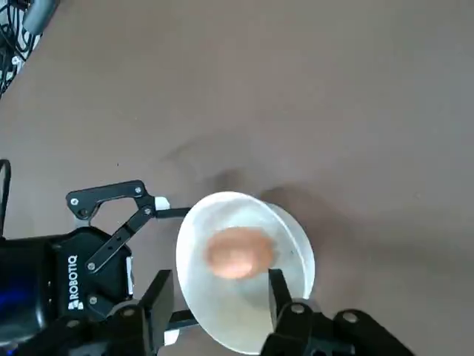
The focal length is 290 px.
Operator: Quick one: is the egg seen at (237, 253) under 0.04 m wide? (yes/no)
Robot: no
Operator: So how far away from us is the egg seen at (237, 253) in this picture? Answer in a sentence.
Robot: Relative to the camera, the egg seen at (237, 253) sits at a depth of 21.5 cm.
